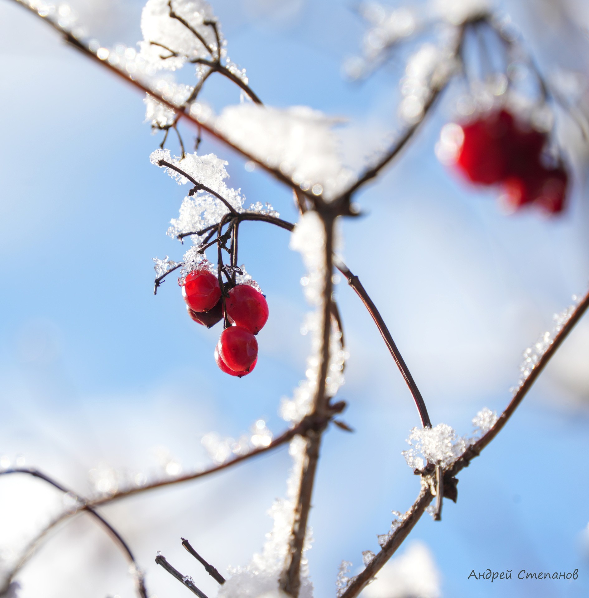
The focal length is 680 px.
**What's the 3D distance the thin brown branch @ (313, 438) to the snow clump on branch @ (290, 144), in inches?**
~2.3in

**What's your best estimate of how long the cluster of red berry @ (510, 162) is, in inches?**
I'd put the cluster of red berry @ (510, 162) at 1.0in.

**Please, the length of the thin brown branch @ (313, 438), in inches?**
Roughly 2.9in at its longest.

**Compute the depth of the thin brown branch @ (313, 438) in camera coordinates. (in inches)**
5.1in from the camera.

